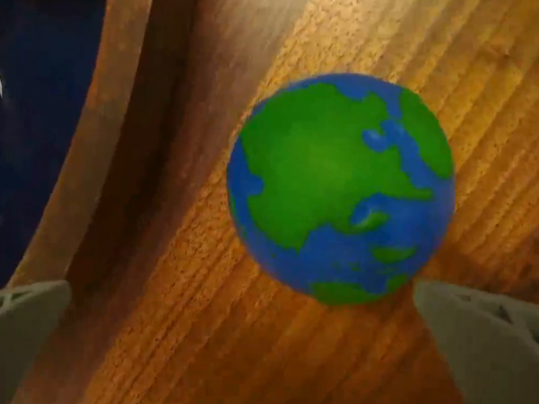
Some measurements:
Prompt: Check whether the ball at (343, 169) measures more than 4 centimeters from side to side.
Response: yes

